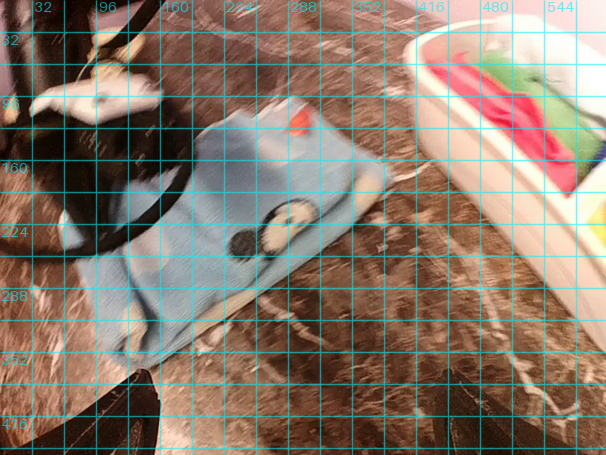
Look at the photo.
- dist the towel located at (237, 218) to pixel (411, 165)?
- Pixel (411, 165) lies at a distance from the towel located at (237, 218) of about 15 cm.
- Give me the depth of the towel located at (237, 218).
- Seen from the camera, the towel located at (237, 218) lies at a depth of 20 cm.
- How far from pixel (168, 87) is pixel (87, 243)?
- The distance from pixel (87, 243) to pixel (168, 87) is 20 cm.
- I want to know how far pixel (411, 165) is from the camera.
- From where the picture was taken, pixel (411, 165) is about 26 cm away.
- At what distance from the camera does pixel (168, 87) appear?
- In this image, the depth of pixel (168, 87) is roughly 31 cm.
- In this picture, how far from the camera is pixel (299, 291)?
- Judging by eye, pixel (299, 291) is 20 cm from the camera.
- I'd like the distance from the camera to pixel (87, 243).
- The camera is separated from pixel (87, 243) by 19 cm.
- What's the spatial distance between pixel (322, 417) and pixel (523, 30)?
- The 3D distance between pixel (322, 417) and pixel (523, 30) comes to 39 cm.
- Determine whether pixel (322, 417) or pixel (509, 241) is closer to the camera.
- When pixel (322, 417) and pixel (509, 241) are compared by distance to the camera, the closer is pixel (322, 417).
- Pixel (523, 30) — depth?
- From where the picture was taken, pixel (523, 30) is about 23 cm away.
